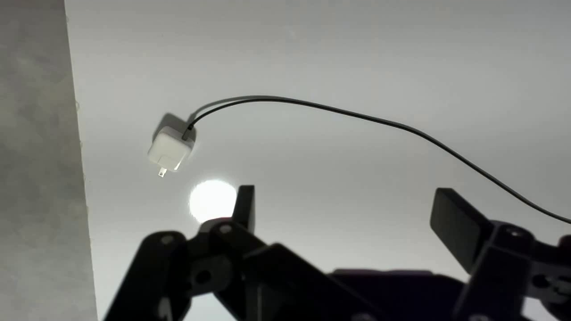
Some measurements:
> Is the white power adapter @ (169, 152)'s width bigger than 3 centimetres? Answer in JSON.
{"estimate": true}
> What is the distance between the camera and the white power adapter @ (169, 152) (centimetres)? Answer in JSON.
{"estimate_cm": 40.7}
